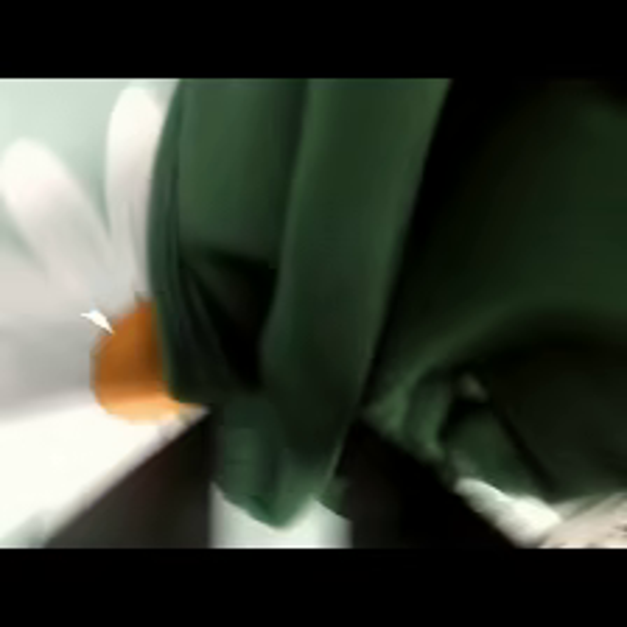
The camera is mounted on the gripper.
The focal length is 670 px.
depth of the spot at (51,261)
0.127 m
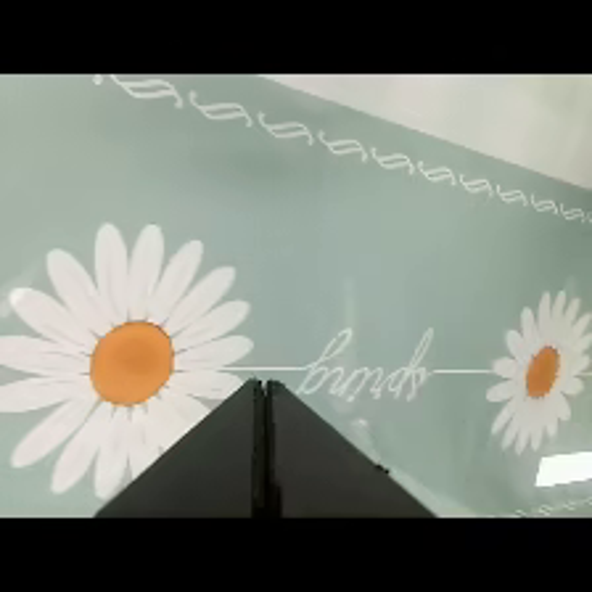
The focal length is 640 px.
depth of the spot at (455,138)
0.350 m
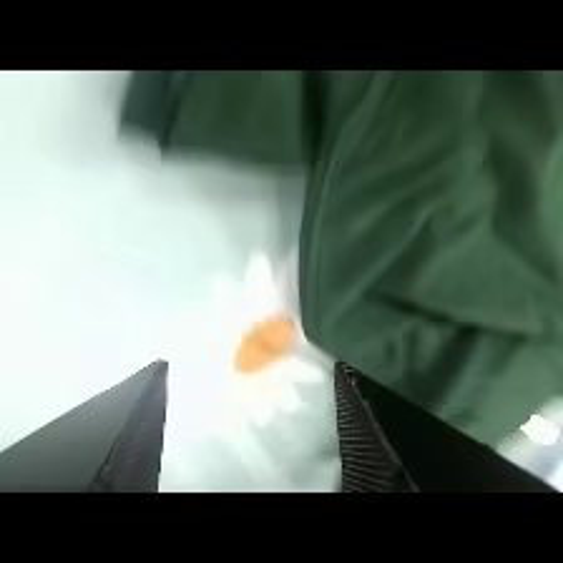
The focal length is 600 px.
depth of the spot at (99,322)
0.242 m
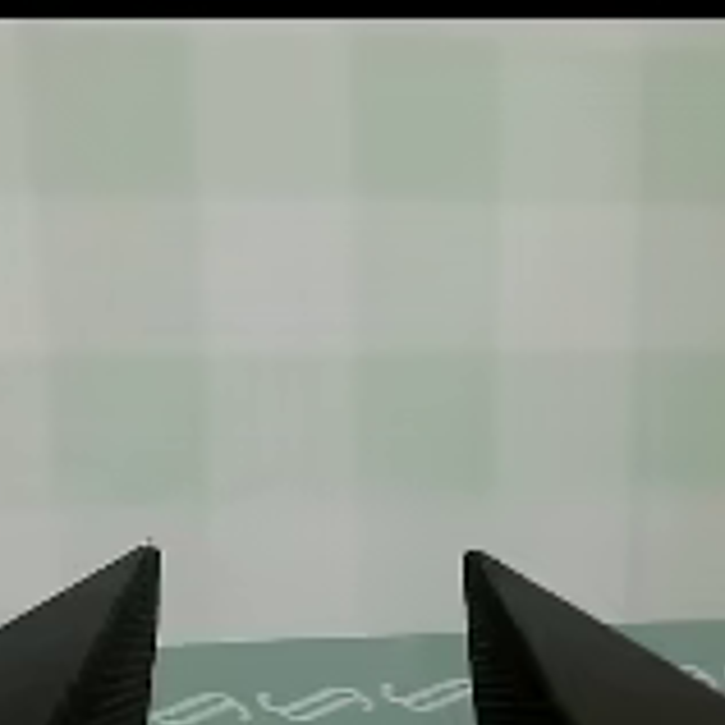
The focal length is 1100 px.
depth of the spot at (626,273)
0.301 m
